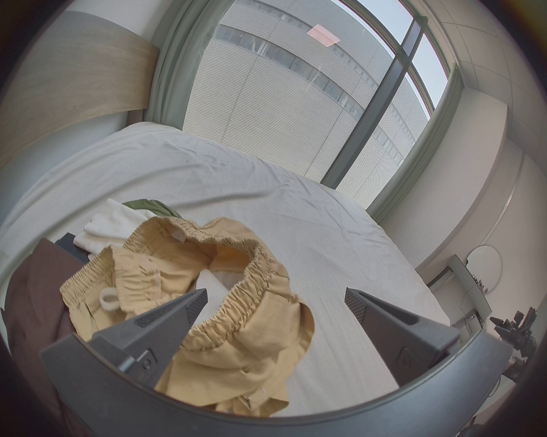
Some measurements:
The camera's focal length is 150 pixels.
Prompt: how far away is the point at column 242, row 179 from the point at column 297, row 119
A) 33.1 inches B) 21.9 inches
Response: A

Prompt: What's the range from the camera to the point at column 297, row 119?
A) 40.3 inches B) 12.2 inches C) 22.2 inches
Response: A

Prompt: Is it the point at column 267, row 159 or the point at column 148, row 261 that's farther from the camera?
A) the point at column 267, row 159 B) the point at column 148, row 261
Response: A

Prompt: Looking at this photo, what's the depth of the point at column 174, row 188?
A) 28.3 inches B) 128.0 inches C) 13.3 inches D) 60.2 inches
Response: C

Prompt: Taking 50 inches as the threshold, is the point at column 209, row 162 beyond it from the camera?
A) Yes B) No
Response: B

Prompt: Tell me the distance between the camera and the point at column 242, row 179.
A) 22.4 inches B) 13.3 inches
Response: A

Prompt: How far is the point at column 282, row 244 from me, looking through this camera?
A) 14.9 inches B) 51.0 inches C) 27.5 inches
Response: A

